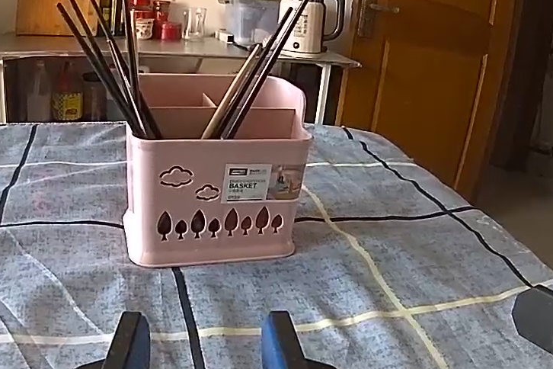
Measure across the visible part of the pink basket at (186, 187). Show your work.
Actual size ≈ 14.4 cm
Edge pixels: (127, 168), (303, 175)
Size in the image = sqrt((303 - 127)^2 + (175 - 168)^2) = 176 px
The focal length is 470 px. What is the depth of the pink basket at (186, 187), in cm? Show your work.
Depth = focal length * actual size / size in the image = 470 * 14.4 / 176 = 38.5 cm
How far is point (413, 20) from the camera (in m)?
1.496
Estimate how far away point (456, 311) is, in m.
0.349
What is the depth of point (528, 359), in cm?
29.3
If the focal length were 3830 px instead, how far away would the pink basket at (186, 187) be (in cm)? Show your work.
Depth = focal length * actual size / size in the image = 3830 * 14.4 / 176 = 313.4 cm
